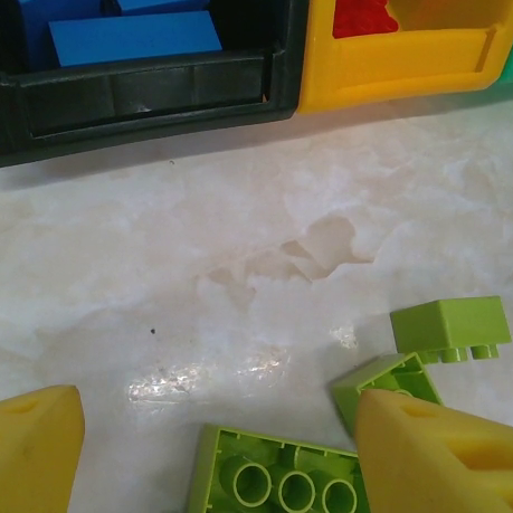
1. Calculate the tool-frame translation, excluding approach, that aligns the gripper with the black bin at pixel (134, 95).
3.0 centimetres left, 5.3 centimetres up.
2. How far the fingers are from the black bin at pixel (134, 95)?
Roughly 11.2 centimetres.
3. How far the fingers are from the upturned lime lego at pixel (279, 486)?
Roughly 6.8 centimetres.
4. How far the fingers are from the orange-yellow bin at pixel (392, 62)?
Roughly 17.1 centimetres.
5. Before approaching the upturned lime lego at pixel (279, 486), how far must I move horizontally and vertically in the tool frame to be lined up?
2.0 centimetres right, 6.0 centimetres down.
